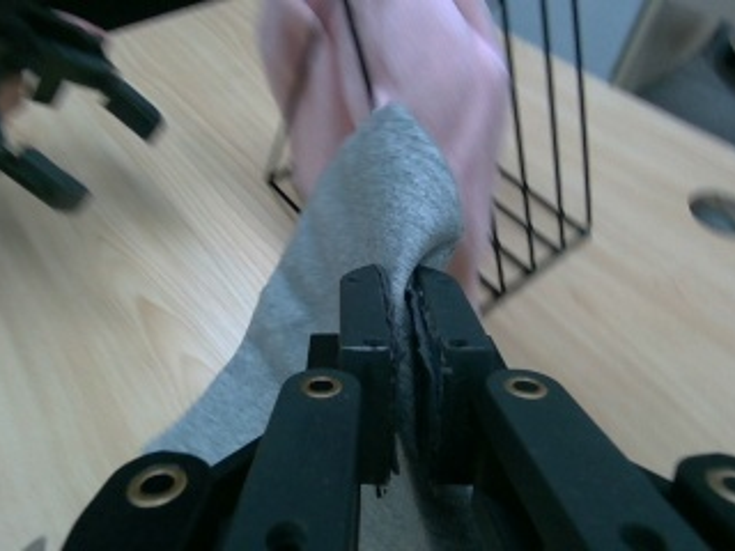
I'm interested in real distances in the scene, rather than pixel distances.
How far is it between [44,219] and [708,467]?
0.419m

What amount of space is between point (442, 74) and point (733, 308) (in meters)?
0.264

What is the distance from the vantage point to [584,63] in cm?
145.7

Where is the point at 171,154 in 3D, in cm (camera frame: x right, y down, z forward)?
(-16.4, -10.1, 41.1)

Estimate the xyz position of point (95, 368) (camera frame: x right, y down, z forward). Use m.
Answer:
(-0.161, 0.055, 0.290)

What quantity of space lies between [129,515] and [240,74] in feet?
1.652

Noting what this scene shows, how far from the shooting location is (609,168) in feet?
1.373

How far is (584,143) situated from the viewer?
0.430 metres

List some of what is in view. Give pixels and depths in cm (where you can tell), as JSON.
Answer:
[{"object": "pink cloth", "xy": [407, 70], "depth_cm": 21.6}, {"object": "grey cloth", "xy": [373, 216]}]

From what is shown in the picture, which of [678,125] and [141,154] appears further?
[678,125]

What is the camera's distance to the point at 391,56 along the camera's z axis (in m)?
0.215

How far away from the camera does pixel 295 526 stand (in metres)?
0.047

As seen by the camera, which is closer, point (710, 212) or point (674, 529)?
point (674, 529)

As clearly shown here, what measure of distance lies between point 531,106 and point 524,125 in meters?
0.030

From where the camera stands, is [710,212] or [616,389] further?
[710,212]

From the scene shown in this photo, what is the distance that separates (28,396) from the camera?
0.278 m

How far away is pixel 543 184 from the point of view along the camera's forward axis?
1.320 ft

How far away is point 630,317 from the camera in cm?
32.7
